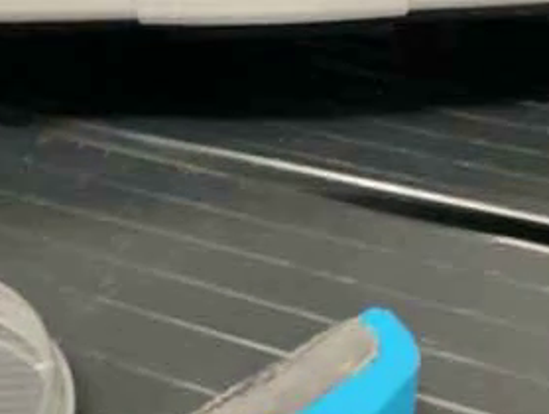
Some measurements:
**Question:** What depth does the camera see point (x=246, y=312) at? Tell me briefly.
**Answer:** From the viewpoint of this photo, point (x=246, y=312) is 19.6 cm away.

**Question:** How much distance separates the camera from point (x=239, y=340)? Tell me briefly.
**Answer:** Looking through the camera, point (x=239, y=340) is about 19.0 cm away.

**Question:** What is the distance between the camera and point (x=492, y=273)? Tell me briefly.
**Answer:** In this image, the depth of point (x=492, y=273) is roughly 19.8 cm.

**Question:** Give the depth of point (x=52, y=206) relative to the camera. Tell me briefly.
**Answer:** Point (x=52, y=206) has a depth from the camera of 23.4 cm.

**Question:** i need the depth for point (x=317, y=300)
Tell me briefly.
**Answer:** From the lens, point (x=317, y=300) is about 19.7 cm away.

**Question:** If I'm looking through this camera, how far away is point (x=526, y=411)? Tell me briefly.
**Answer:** In this image, the depth of point (x=526, y=411) is roughly 16.6 cm.

